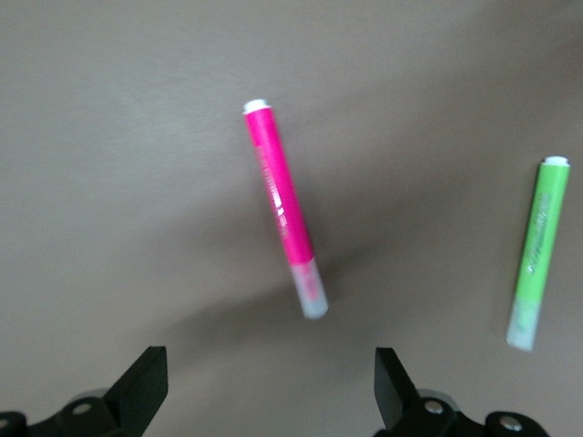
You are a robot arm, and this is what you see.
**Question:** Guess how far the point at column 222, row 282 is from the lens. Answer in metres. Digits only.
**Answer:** 0.211

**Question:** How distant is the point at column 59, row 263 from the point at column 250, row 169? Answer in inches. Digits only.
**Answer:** 4.7

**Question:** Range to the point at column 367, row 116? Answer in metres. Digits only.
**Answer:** 0.209

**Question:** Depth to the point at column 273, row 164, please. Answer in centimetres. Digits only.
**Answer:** 19.6

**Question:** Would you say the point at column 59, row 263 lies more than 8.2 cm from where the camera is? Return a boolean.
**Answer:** True

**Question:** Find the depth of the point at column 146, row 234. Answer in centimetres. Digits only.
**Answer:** 20.1

